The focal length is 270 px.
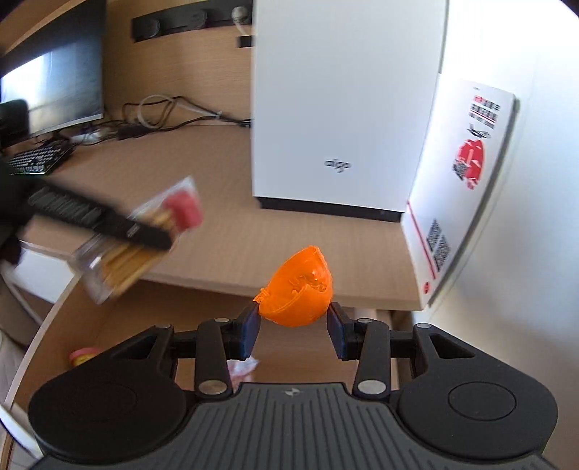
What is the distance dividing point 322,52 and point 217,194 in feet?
0.86

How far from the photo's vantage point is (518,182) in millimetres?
149

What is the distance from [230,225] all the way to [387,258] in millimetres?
208

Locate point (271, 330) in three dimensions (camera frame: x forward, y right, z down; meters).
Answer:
(0.354, -0.028, 0.123)

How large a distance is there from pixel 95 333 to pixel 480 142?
50.2 centimetres

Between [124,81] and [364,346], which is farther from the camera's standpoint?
[124,81]

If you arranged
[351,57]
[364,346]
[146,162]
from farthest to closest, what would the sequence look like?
[146,162] → [351,57] → [364,346]

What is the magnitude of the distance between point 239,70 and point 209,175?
1.253 ft

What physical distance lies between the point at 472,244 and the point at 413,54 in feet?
0.73

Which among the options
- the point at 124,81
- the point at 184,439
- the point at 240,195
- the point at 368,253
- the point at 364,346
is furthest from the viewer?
the point at 124,81

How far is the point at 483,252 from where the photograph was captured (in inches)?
7.65

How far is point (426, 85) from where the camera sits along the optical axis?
25.1 cm

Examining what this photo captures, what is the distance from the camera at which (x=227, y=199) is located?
0.40 metres

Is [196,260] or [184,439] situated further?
[196,260]

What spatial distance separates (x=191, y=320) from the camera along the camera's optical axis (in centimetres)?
35.6

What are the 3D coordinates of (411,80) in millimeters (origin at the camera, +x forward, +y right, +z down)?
(251, 140, -188)

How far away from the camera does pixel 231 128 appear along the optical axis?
2.295ft

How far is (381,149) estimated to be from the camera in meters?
0.31

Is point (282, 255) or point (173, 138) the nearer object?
point (282, 255)

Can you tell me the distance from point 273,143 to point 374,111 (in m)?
0.13

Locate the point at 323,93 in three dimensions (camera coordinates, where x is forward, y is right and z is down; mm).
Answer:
(276, 36, -171)

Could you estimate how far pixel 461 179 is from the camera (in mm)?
225

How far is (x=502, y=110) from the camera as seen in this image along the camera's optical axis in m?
0.15
